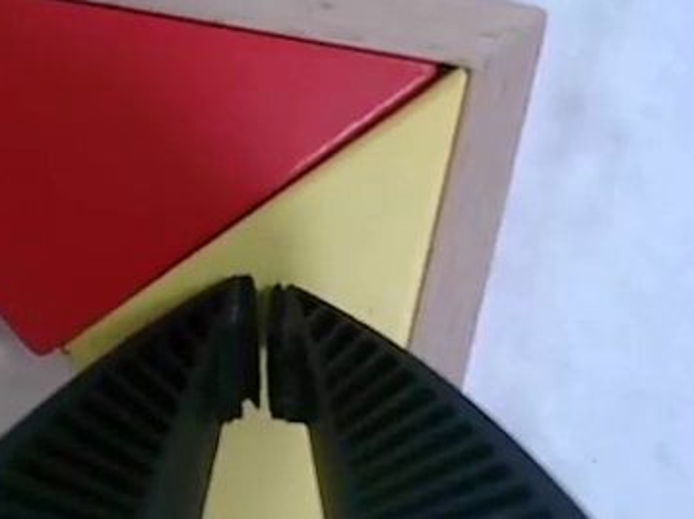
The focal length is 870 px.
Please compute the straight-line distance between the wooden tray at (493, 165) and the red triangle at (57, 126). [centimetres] 6
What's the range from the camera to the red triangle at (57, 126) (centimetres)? 12
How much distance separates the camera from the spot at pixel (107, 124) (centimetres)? 12
